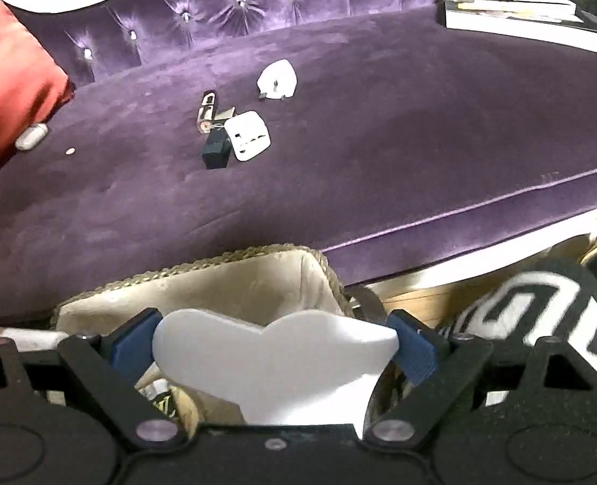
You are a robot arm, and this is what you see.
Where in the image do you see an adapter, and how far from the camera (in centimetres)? (248, 136), 35.5 centimeters
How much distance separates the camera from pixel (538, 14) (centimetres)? Its depth is about 47.1 centimeters.
